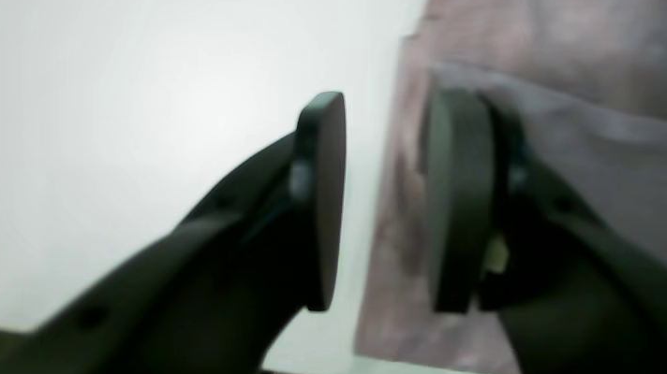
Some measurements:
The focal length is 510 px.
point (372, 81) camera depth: 19.7 centimetres
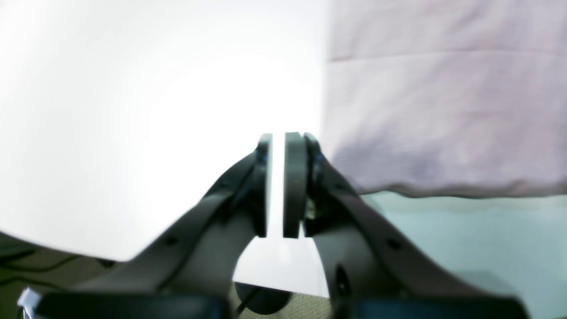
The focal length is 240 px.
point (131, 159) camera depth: 21.0 centimetres
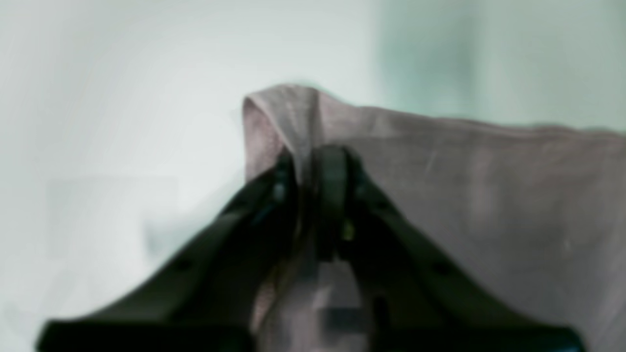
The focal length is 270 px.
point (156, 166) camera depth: 11.8 centimetres
